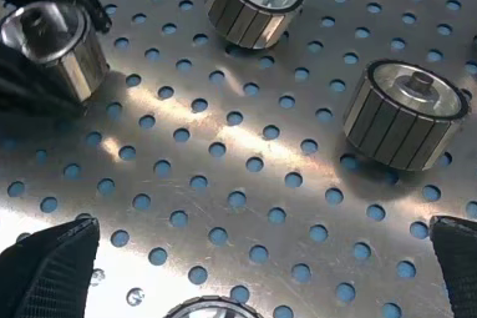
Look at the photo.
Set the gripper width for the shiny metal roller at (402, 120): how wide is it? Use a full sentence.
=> The physical width of the shiny metal roller at (402, 120) comes out to 1.4 inches.
